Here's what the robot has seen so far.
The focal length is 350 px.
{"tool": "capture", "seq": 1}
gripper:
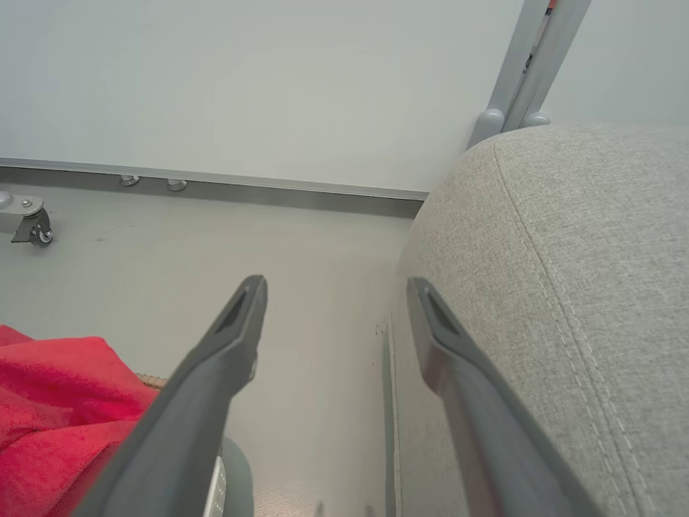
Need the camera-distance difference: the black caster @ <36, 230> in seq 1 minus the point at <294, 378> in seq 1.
About 10.6 cm
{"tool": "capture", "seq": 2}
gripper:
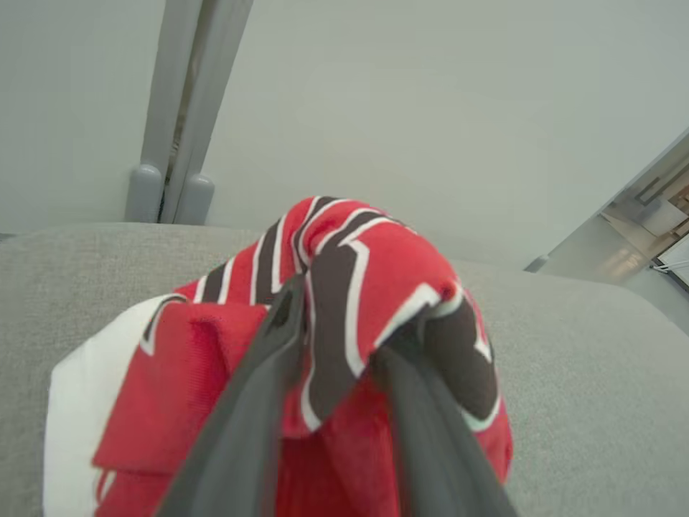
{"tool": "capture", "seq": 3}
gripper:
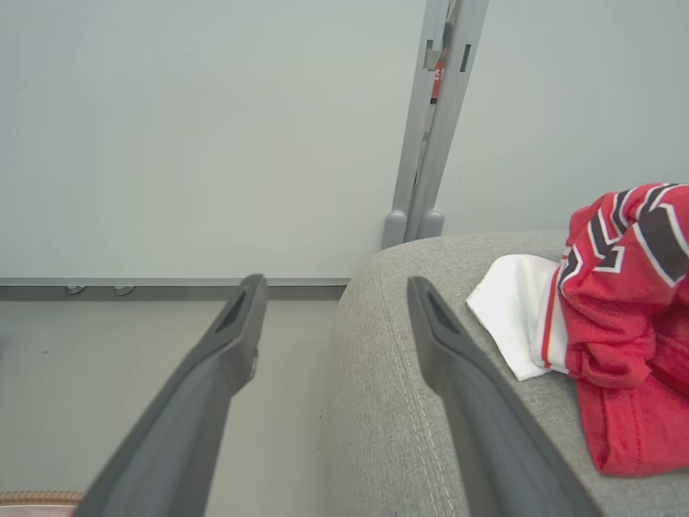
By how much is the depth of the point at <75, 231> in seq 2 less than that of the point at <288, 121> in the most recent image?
33.4 cm
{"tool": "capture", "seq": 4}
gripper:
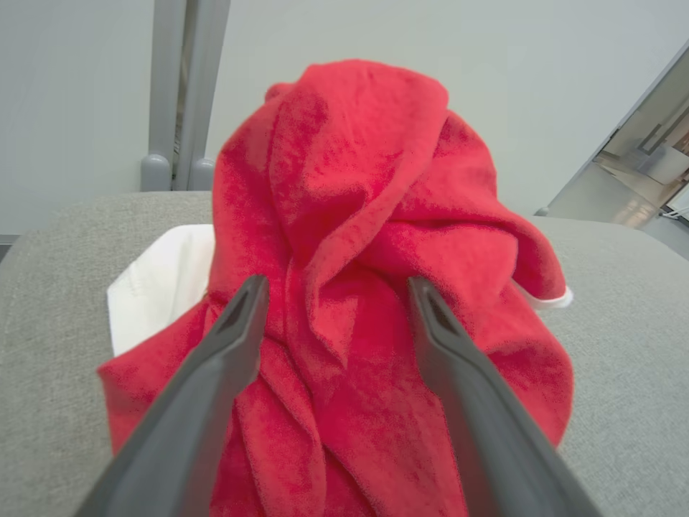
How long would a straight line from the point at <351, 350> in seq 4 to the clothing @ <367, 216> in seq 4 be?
About 4.1 cm
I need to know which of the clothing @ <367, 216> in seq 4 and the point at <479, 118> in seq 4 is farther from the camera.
The point at <479, 118> in seq 4
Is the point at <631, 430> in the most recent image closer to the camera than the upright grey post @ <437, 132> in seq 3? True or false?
True
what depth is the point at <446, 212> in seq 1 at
About 29.8 cm
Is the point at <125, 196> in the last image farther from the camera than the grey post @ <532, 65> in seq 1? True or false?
False
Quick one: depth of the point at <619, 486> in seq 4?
About 19.3 cm
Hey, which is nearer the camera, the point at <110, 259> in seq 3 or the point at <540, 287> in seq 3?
The point at <540, 287> in seq 3
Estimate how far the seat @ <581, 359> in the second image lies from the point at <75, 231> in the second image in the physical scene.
About 46.2 cm
